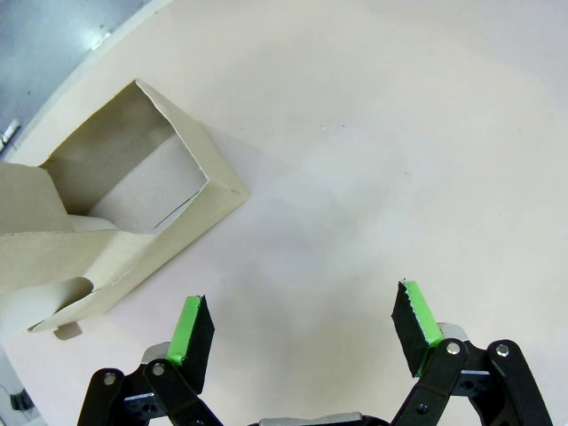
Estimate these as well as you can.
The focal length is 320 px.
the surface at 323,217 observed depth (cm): 23.7
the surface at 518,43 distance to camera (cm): 22.0
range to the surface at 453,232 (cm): 22.3
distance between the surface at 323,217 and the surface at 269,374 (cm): 13.1
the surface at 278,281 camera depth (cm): 23.9
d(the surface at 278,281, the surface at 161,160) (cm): 14.0
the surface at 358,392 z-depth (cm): 22.5
